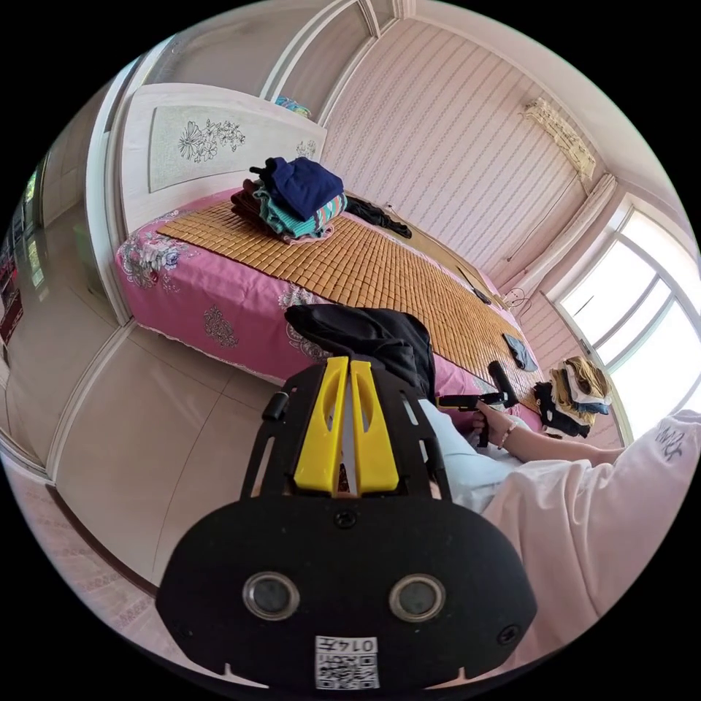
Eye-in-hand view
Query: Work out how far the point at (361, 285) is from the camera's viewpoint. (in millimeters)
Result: 606
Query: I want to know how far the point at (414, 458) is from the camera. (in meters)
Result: 0.067
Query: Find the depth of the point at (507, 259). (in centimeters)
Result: 182.1
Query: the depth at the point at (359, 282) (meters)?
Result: 0.616
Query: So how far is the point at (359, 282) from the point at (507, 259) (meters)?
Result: 2.325
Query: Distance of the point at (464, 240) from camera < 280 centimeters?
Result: yes
